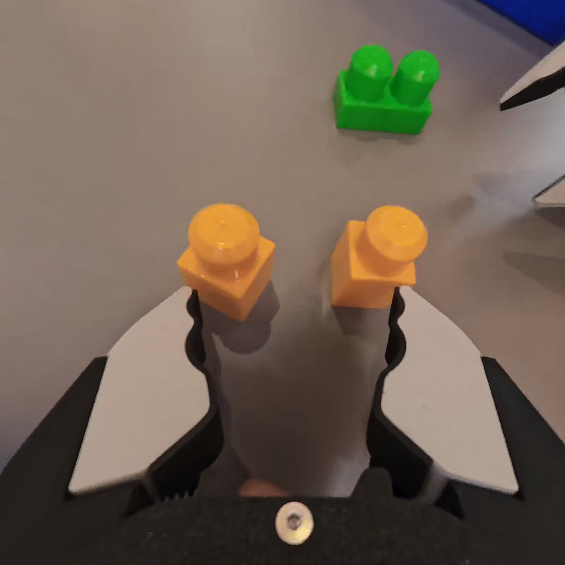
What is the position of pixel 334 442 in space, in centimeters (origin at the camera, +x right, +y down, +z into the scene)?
(2.6, 7.9, 14.3)

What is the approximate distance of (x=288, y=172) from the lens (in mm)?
207

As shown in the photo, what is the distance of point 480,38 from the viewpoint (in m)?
0.29

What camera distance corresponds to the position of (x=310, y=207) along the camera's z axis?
198 millimetres

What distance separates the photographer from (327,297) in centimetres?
17.4

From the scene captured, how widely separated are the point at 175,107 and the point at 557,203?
23.7 centimetres

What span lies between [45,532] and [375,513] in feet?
0.18

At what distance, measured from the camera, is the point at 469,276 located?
7.39 inches

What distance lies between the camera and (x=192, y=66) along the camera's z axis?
236mm

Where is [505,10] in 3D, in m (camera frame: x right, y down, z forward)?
(0.210, -0.251, 0.300)

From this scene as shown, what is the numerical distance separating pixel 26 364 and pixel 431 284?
21.6 cm

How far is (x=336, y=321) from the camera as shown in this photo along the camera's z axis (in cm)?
16.8

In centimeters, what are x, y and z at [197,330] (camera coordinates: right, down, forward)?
(-2.7, 1.6, 9.9)

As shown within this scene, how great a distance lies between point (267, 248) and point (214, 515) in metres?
0.10

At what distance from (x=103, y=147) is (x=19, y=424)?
15.7 cm

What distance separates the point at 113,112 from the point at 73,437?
21.1cm

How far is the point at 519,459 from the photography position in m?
0.06

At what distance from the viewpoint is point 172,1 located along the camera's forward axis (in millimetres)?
262
